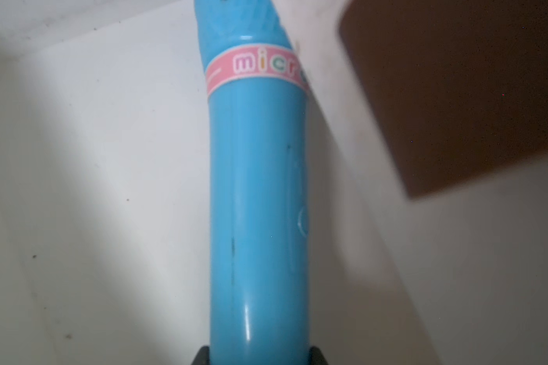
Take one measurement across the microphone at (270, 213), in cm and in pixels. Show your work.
Real size ≈ 3.0 cm
Edge pixels: (210, 215), (307, 212)
Size in pixels = √((307 − 210)² + (215 − 212)²) = 97 px
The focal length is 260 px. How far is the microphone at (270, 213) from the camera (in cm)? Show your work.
Depth = focal length × real size ÷ size in pixels = 260 × 3.0 ÷ 97 = 8.0 cm
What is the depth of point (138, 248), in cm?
12.5
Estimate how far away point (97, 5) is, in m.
0.135
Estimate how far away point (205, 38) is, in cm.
8.6
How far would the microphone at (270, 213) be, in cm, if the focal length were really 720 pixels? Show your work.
Depth = focal length × real size ÷ size in pixels = 720 × 3.0 ÷ 97 = 22.3 cm
